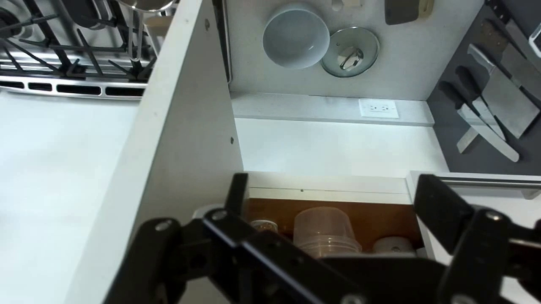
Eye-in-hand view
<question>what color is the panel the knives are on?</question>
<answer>Dark grey</answer>
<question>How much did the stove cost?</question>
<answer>Can't tell from the photo.</answer>
<question>Could you tell me how far apart point (x=374, y=173) and the container @ (x=324, y=227) really are? Roughly is fine.</question>
<answer>About 48 centimetres.</answer>
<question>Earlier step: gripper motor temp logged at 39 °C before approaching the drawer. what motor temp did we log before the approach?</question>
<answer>39 °C</answer>
<question>Depth to the container @ (x=324, y=227), please. Roughly is fine.</question>
<answer>About 48 centimetres.</answer>
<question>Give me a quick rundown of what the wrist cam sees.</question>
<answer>It's a kitchen seen past a black gripper, with a stovetop at the upper left and white surfaces around. A bowl and a lid sit near the top, and knives are on a dark panel at the right. Below, an open compartment with a brown interior holds clear plastic containers.</answer>
